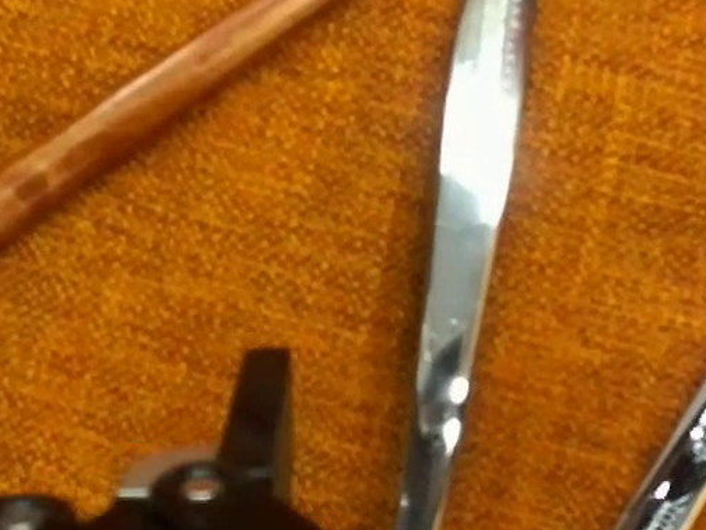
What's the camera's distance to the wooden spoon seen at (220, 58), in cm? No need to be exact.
17 cm
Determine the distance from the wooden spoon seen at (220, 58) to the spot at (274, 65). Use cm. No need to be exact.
1 cm
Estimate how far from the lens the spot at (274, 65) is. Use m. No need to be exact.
0.18 m
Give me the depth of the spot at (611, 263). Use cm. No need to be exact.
18 cm
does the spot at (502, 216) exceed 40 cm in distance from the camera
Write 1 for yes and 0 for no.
0
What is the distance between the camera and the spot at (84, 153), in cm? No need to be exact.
18 cm
